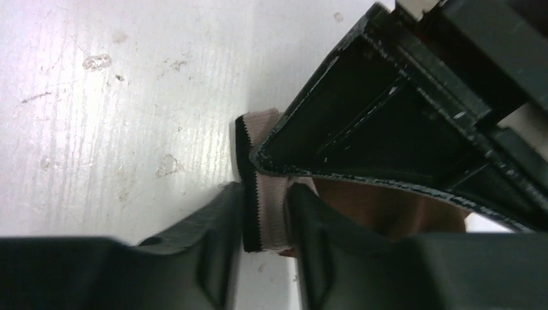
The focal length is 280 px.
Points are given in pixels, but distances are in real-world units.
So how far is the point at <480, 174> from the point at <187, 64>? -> ~0.137 m
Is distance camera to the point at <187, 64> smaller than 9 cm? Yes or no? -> no
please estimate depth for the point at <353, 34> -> ~0.092 m
